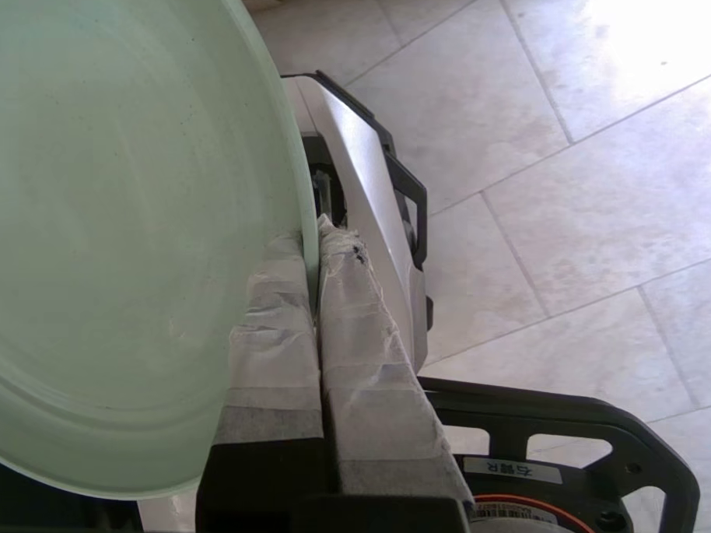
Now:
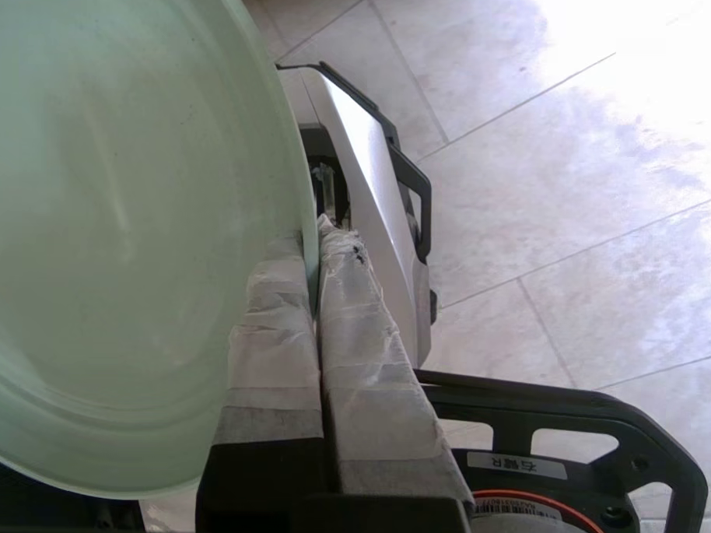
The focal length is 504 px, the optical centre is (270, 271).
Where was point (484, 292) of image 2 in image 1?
[599, 302]
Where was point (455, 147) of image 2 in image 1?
[580, 147]
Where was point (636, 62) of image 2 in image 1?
out of view
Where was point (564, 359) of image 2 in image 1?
[684, 372]
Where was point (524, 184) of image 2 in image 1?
[655, 186]
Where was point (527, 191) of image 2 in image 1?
[658, 194]
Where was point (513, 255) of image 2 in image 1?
[636, 262]
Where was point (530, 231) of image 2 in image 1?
[657, 236]
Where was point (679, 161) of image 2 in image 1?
out of view
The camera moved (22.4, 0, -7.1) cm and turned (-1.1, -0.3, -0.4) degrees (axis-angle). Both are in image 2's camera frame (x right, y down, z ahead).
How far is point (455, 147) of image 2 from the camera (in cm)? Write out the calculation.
Match in image 1: (580, 147)
Lens distortion: small
Without the rotation = (580, 147) rotated by (1.1, 0.3, 0.4) degrees = (586, 138)
Shift in x = 586 - 455 = 131 px
Pixels from centre = 586 - 270 = 316 px
Depth = (focal length * move right - pixels from centre * move ahead) / shift = (504 * 22.4 - 316 * (-7.1)) / 131 = (11289.6 - (-2243.6)) / 131 = 13533.2 / 131 = 103.3 cm
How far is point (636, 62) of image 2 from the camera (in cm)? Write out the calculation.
Match in image 1: out of view, so can't triangulate
Depth ~ 86.8 cm
